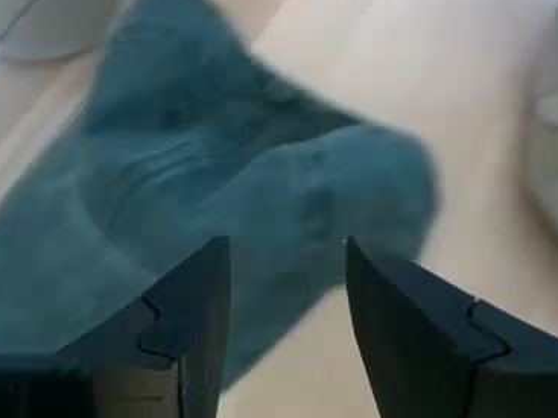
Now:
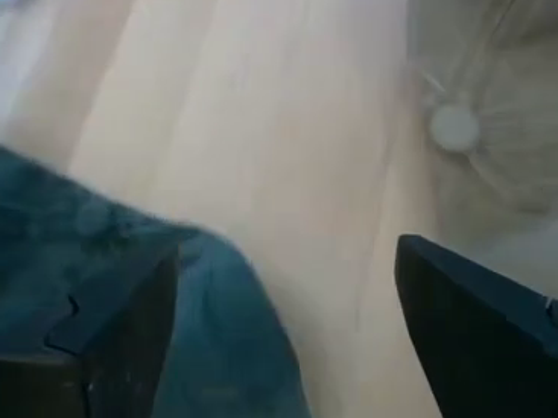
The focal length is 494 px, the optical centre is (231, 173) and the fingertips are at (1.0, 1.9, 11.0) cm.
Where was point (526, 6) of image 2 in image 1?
out of view
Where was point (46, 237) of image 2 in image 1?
[232, 95]
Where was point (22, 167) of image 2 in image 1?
[234, 36]
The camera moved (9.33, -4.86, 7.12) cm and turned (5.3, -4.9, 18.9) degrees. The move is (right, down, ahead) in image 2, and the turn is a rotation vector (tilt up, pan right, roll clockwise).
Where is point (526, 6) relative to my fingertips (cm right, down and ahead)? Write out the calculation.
In image 1: out of view, so can't triangulate
Depth ≈ 16.0 cm
Right of the camera ≈ 9.7 cm
Down from the camera ≈ -5.5 cm
From the fingertips = (right, down, depth) - fingertips = (9.7, -5.5, 16.0) - (1.0, 1.9, 11.0) = (8.7, -7.4, 5.0) cm
Between the fingers? no
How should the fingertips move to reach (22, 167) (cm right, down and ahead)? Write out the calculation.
In image 1: (234, 36)
Lens distortion: small
Without the rotation = (234, 36) rotated by (-5.3, 4.9, -18.9) degrees = (239, 83)
Parallax in x = 239 - 22 = 217 px
Pixels from centre = 239 - 231 = 8 px
Depth = (focal length · move right - pixels from centre · move ahead) / parallax = (494 · 9.33 - 8 · 7.12) / 217 = (4609.02 - 56.96) / 217 = 4552.06 / 217 = 21.0 cm
Right of the camera = (x - centre x) · depth / focal length = (22 - 231) · 21.0 / 494 = -8.9 cm
Down from the camera = (y - centre y) · depth / focal length = (167 - 173) · 21.0 / 494 = -0.3 cm
From the fingertips = (right, down, depth) - fingertips = (-8.9, -0.3, 21.0) - (1.0, 1.9, 11.0) = (-9.9, -2.2, 10.0) cm
Between the fingers? no
